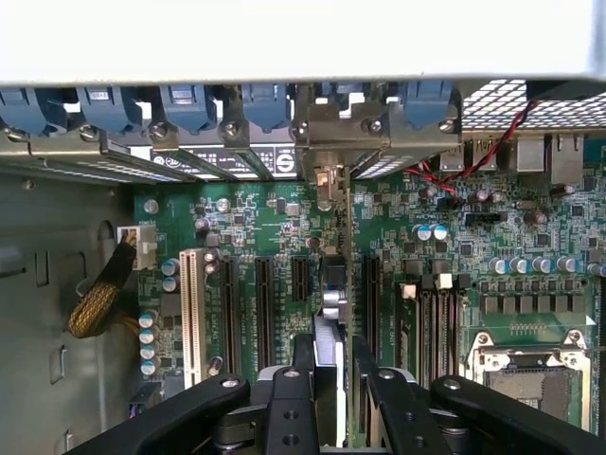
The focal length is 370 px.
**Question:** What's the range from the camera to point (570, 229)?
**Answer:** 218 millimetres

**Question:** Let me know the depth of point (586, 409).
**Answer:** 223 millimetres

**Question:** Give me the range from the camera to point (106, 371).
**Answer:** 195 millimetres

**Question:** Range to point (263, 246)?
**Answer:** 217 millimetres

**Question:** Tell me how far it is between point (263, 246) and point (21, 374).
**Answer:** 123 millimetres

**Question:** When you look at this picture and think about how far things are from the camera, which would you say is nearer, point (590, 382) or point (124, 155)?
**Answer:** Point (124, 155)

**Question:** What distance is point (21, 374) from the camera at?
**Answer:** 138 millimetres

